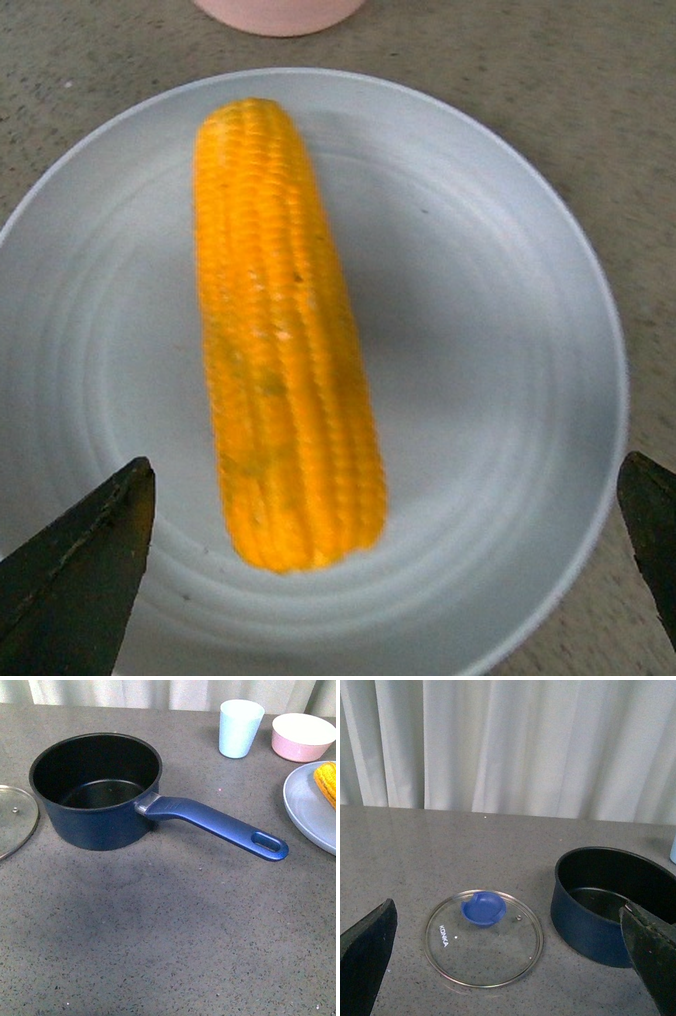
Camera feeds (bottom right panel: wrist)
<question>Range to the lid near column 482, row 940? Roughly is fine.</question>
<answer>39 centimeters</answer>
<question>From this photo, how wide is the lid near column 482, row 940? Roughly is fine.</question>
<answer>17 centimeters</answer>
